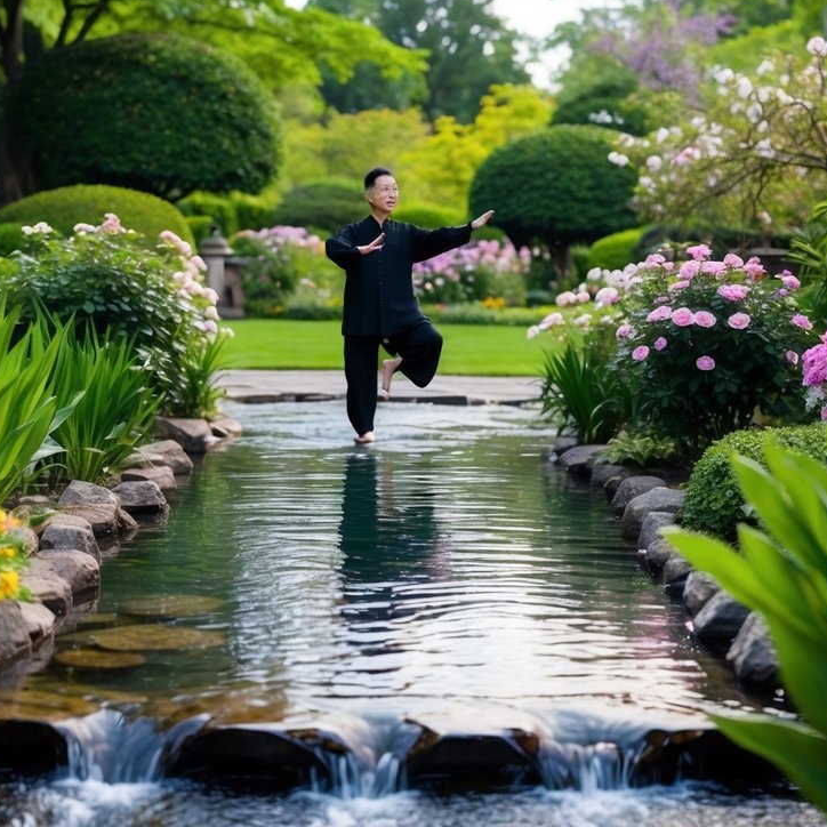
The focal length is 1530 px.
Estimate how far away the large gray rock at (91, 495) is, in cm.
768.8
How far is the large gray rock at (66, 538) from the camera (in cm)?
664.5
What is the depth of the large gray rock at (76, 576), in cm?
617.6
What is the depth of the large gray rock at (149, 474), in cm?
892.2
